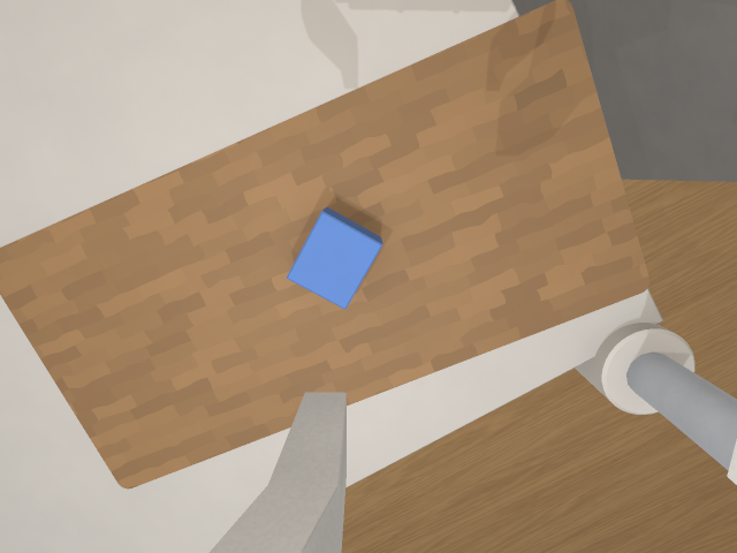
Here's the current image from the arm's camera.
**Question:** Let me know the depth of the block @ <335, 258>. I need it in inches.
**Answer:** About 15 inches

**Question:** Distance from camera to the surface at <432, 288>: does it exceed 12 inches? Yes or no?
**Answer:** Yes

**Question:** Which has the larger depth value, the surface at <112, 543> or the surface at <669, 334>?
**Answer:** The surface at <112, 543>

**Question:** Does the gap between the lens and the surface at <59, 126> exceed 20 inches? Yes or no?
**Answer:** No

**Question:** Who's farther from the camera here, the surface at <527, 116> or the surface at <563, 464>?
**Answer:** The surface at <563, 464>

